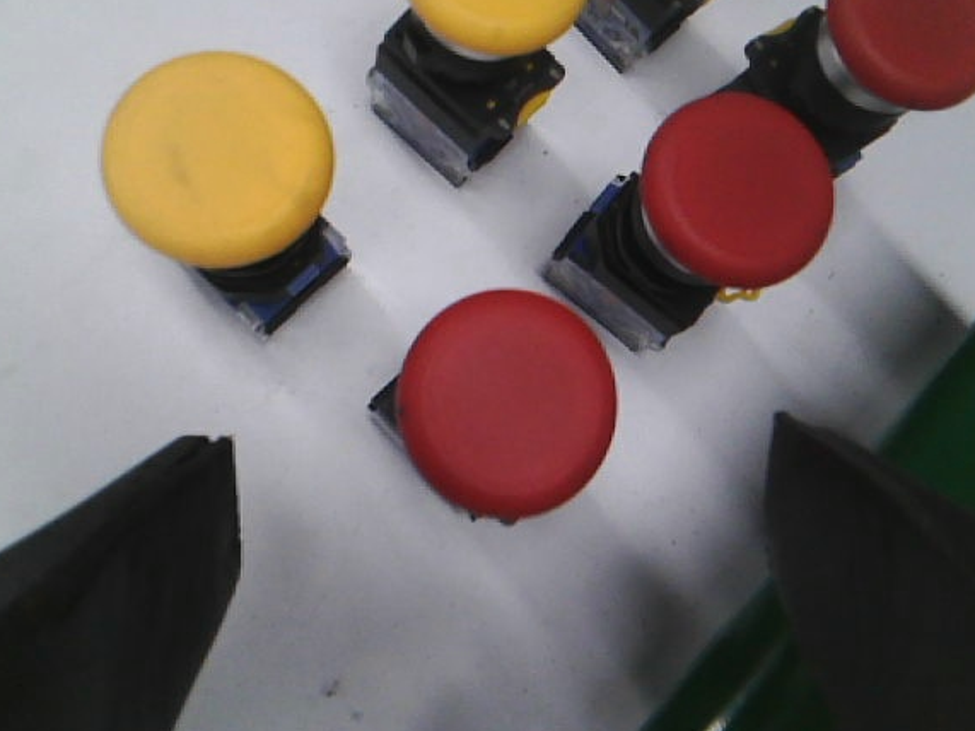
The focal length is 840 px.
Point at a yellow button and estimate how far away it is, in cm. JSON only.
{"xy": [217, 147], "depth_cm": 14.2}
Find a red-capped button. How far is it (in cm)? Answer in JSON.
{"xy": [506, 383], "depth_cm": 14.0}
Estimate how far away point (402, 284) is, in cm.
21.8
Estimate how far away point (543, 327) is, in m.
0.143
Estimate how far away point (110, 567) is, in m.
0.077
